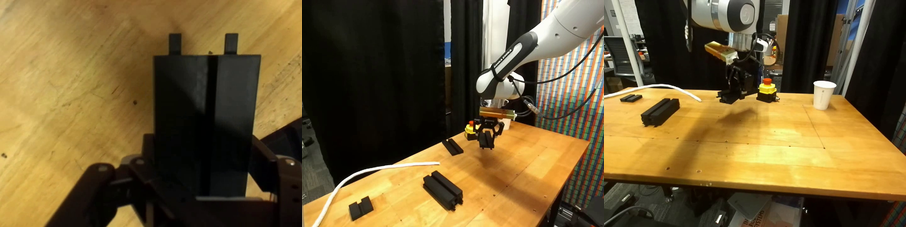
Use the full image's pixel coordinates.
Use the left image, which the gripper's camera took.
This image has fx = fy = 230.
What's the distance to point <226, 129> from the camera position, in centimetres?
14.6
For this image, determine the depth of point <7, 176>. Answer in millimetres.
248
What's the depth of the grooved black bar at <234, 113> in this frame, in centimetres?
14.4
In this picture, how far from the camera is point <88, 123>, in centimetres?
24.4
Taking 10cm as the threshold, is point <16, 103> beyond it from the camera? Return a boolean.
True
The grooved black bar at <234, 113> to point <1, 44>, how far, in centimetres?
21.1
